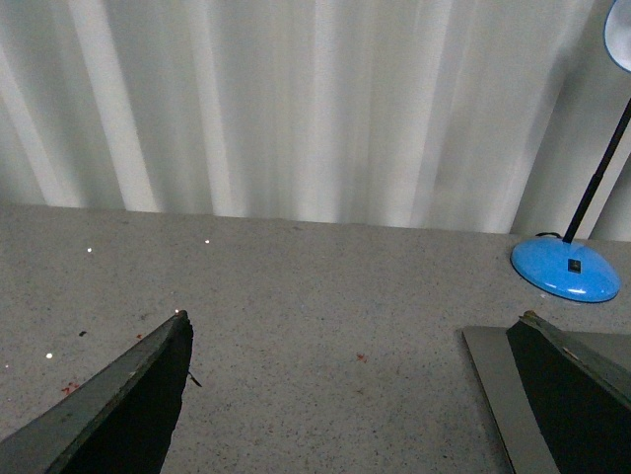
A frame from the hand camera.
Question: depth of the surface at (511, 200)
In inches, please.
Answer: 24.4 in

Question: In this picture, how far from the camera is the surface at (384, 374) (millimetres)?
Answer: 394 mm

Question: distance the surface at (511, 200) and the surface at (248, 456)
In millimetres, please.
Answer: 531 mm

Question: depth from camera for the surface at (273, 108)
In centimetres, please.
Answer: 58.1 cm

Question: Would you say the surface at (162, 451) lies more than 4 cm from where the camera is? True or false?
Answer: True

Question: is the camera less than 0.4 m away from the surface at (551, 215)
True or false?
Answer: False

